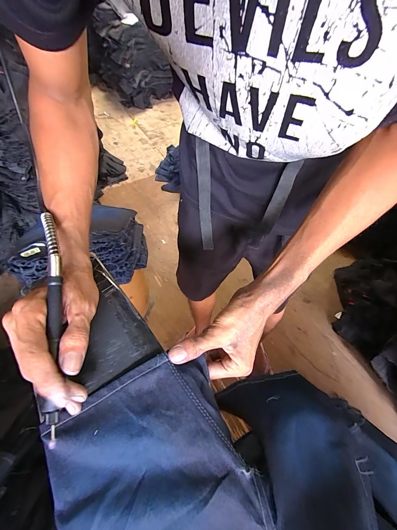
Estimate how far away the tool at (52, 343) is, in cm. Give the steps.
Edges: (52, 218), (51, 447)
True size across the line of sight ≈ 22.9 cm
Size in pixels = √((52 − 51)² + (447 − 218)²) = 229 px
Focal length ≈ 240 px
Depth = focal length × true size ÷ size in pixels = 240 × 22.9 ÷ 229 = 24.0 cm
